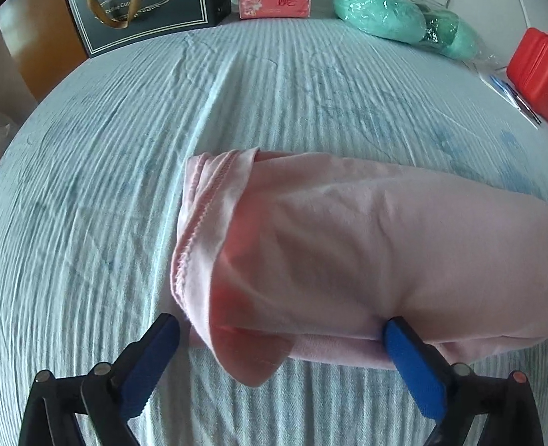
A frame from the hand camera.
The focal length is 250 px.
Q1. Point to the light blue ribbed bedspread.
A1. x=100, y=176

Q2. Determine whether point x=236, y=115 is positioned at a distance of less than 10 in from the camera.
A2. yes

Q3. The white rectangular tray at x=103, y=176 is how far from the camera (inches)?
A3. I don't see the white rectangular tray anywhere in the frame.

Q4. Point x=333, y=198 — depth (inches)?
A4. Roughly 4.6 in from the viewpoint.

